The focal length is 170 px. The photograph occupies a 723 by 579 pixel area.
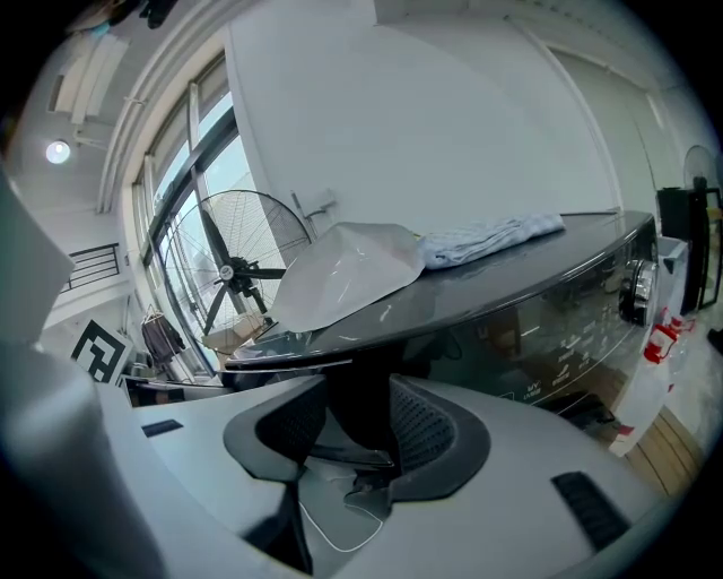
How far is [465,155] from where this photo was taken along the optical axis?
0.601m

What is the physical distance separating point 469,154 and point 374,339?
0.982 metres

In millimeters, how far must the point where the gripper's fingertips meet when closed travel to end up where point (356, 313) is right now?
64

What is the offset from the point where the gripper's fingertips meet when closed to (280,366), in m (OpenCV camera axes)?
(-0.053, 0.007, 0.013)

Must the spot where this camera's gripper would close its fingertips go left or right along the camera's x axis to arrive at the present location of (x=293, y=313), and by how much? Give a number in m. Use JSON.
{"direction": "left", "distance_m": 0.052}

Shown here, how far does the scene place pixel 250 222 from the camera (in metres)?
0.753

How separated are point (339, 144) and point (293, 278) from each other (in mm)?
904

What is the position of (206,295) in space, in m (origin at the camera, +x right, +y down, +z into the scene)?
(-1.768, 0.062, 1.597)

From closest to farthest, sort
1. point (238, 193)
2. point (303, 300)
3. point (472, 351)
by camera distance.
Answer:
1. point (472, 351)
2. point (303, 300)
3. point (238, 193)

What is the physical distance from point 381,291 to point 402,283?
0.094ft

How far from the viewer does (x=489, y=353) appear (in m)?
0.086

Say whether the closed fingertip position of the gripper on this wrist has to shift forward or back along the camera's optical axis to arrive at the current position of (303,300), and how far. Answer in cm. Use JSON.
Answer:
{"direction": "forward", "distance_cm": 4.5}

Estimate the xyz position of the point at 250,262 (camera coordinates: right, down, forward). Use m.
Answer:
(-0.511, -0.130, 0.724)

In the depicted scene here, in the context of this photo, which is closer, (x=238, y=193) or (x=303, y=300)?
(x=303, y=300)

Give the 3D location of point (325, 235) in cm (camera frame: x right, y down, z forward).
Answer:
(-3.3, -5.5, 16.6)

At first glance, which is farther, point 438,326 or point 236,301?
point 236,301

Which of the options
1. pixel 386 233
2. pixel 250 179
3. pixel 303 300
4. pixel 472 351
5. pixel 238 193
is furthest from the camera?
pixel 250 179

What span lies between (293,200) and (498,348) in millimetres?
963

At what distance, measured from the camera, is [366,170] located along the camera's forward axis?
718mm

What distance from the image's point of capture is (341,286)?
6.49 inches

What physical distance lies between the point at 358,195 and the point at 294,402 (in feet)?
2.824

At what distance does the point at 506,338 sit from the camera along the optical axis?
8.2 centimetres

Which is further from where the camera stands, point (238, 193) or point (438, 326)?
point (238, 193)

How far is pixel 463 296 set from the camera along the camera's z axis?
0.344 ft

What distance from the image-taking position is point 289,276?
149 millimetres

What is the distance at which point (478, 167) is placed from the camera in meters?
0.605

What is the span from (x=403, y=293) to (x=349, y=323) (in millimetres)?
54
